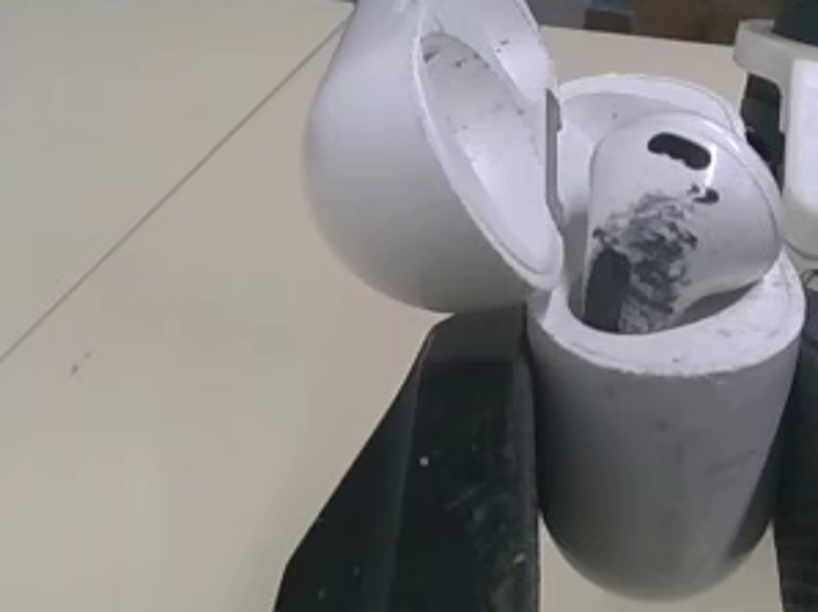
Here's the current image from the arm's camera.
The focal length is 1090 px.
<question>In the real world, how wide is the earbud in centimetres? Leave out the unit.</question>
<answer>1.4</answer>
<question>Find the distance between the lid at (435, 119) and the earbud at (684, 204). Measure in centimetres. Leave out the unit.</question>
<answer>1.9</answer>
